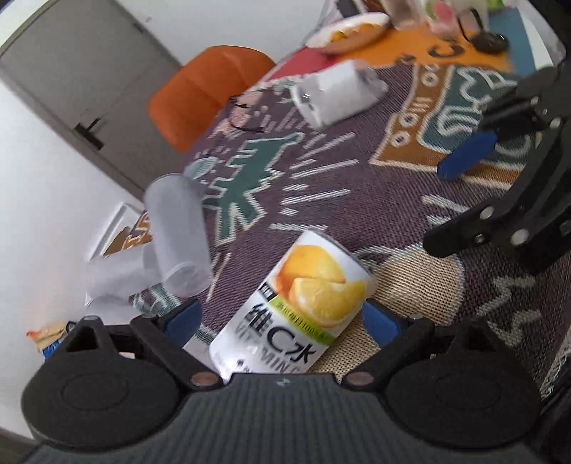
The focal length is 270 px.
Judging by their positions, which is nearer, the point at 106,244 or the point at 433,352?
the point at 433,352

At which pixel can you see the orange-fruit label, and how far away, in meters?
(303, 303), 0.140 meters

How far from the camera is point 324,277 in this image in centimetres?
14.1

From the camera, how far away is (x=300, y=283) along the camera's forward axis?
144 millimetres

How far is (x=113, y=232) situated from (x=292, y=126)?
5.113 ft

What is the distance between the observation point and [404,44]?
35.0 centimetres

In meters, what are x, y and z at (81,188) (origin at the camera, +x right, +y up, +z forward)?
(-1.234, 0.302, 1.262)

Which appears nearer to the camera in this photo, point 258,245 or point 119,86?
point 258,245

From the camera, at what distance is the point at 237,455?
3.6 centimetres

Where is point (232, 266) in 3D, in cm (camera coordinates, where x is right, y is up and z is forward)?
(-5.2, -2.9, 27.4)

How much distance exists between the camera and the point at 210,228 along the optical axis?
331 millimetres

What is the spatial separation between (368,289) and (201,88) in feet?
2.890

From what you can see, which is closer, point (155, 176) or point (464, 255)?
point (464, 255)

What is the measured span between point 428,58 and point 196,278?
452mm

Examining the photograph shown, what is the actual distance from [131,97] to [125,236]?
0.888 meters

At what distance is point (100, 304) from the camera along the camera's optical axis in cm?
26.1

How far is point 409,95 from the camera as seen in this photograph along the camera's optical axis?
0.845 ft

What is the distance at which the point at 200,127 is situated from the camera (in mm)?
743
